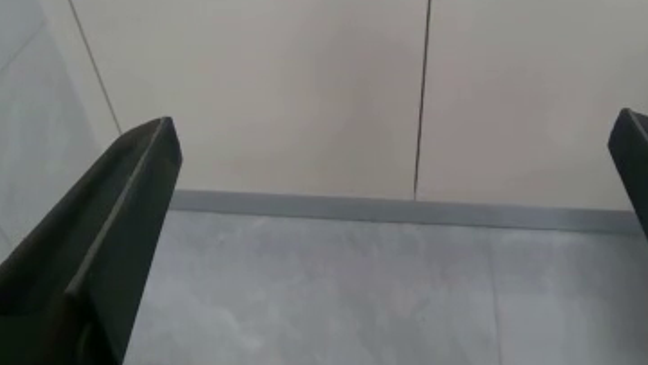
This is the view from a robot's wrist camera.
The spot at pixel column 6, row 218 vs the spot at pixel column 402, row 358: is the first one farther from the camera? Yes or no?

No

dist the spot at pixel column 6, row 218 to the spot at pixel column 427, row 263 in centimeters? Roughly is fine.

60 centimetres

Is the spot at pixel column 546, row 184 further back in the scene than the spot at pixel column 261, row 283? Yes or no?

No

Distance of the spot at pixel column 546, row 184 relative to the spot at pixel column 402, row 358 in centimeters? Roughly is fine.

32 centimetres

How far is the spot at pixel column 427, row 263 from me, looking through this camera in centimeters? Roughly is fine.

95 centimetres

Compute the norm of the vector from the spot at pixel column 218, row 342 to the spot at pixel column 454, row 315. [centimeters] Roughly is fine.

36 centimetres

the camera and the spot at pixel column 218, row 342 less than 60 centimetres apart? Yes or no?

No

